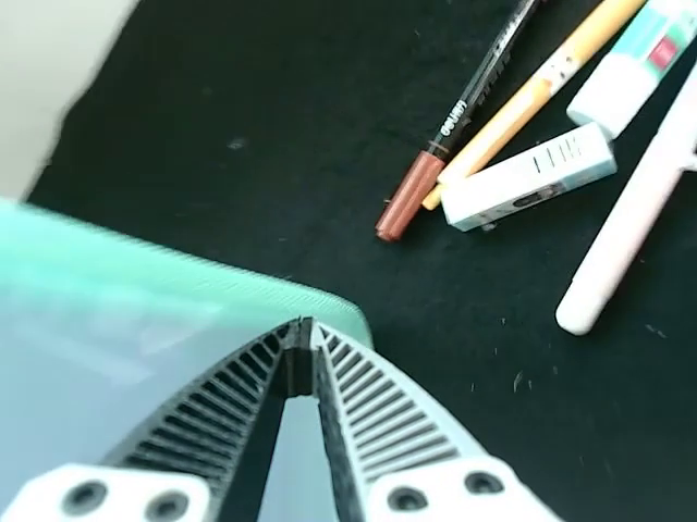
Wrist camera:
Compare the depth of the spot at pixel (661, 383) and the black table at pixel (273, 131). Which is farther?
The black table at pixel (273, 131)
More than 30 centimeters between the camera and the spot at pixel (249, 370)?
No
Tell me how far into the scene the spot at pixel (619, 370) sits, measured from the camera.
16.3 centimeters
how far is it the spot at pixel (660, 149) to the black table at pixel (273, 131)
19.8 centimeters
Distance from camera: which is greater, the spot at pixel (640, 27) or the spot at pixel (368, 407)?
The spot at pixel (640, 27)
